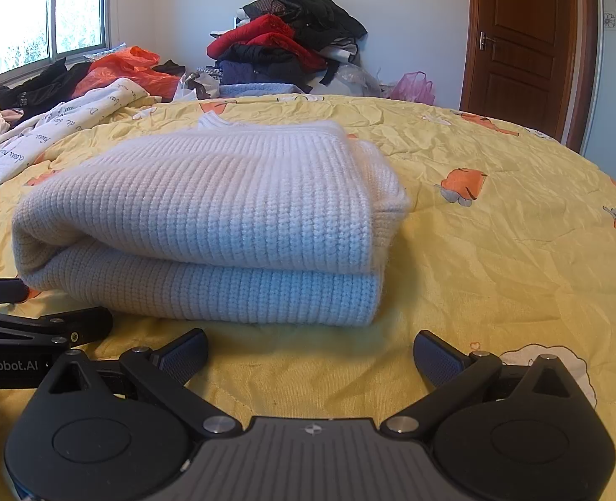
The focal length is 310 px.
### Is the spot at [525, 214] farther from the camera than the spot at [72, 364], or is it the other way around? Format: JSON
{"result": "spot at [525, 214]"}

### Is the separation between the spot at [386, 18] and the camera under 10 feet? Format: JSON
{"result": true}

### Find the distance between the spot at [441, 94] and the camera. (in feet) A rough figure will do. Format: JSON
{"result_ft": 6}

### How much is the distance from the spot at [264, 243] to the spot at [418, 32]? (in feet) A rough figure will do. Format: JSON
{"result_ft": 8}

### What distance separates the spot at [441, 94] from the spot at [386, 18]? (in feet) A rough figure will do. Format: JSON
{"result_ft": 2}

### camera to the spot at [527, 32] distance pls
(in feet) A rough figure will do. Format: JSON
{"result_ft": 5}

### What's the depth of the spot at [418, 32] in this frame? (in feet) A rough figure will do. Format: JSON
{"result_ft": 6}

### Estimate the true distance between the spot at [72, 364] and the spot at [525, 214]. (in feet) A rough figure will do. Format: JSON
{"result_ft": 1}

